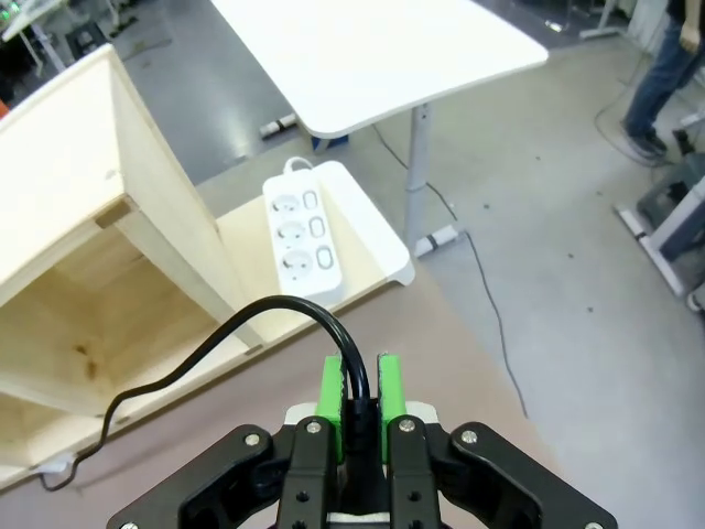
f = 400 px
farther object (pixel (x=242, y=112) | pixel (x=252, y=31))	Pixel (x=242, y=112).
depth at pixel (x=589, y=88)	2.0 m.
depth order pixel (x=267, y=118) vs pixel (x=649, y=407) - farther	Pixel (x=267, y=118).
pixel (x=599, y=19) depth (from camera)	2.4 m.
